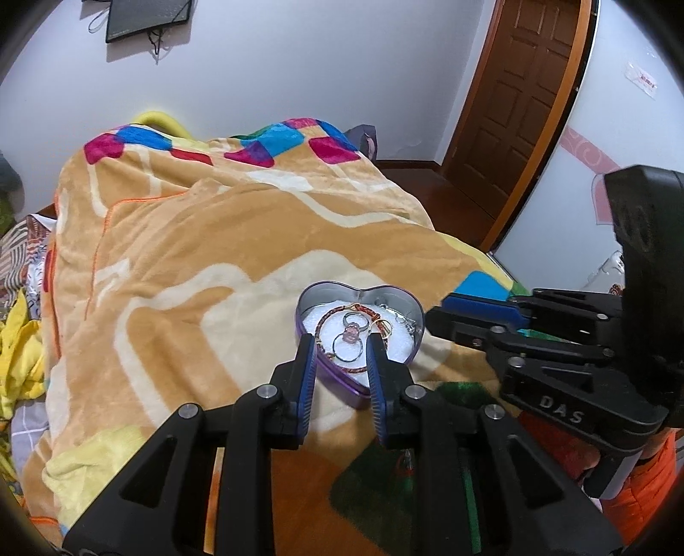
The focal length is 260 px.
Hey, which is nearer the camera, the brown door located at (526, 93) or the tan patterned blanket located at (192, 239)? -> tan patterned blanket
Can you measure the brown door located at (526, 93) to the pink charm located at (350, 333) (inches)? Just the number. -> 77.0
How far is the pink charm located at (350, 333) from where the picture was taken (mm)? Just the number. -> 195
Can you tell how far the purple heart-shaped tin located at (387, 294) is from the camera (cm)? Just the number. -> 22.3
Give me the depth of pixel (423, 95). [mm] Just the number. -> 1481
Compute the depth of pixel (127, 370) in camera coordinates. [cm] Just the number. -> 14.0
